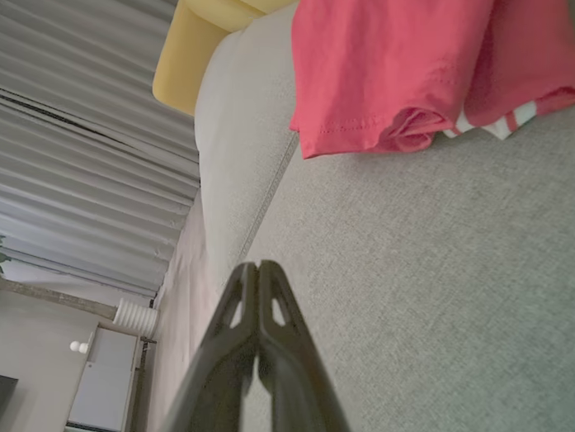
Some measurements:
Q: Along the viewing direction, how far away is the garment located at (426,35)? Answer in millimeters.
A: 175
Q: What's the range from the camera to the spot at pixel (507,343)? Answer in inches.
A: 5.6
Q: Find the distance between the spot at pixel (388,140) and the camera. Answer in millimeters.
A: 238
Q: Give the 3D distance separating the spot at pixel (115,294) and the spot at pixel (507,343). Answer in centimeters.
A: 423.8
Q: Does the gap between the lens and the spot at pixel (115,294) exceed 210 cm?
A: yep
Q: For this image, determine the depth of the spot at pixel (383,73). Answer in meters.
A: 0.209
